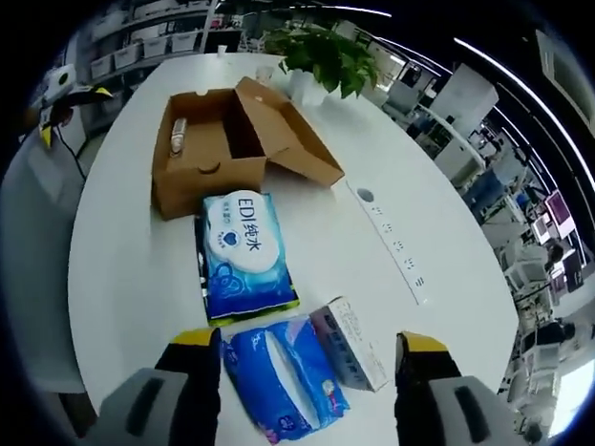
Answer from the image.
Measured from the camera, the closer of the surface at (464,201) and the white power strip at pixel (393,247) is the white power strip at pixel (393,247).
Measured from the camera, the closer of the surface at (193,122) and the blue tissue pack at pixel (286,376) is the blue tissue pack at pixel (286,376).
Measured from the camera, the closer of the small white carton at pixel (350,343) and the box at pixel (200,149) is the small white carton.
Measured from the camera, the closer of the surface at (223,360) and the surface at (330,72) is the surface at (223,360).
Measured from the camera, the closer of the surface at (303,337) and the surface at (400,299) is the surface at (303,337).
